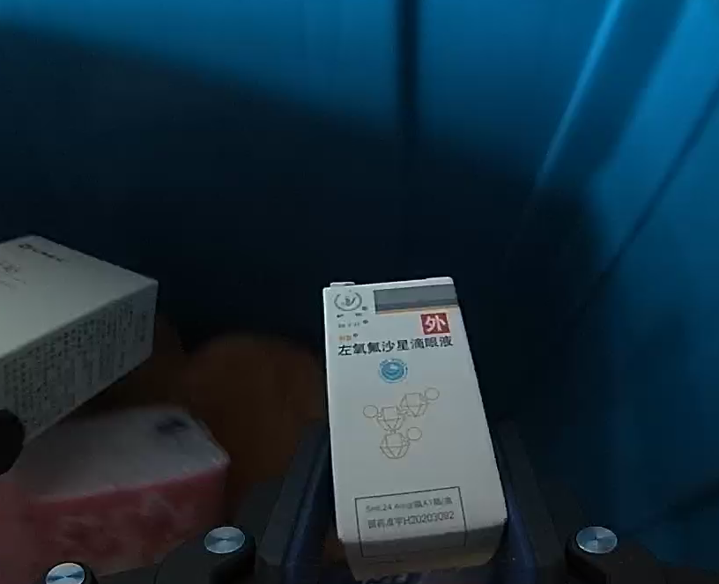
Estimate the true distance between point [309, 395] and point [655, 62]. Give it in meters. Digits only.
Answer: 0.215
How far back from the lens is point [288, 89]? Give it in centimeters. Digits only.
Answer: 17.1
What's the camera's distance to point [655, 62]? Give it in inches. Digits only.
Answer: 5.5
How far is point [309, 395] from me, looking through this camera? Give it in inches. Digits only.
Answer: 10.7
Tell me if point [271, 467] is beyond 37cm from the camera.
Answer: No
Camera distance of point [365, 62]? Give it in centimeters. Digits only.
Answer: 16.0
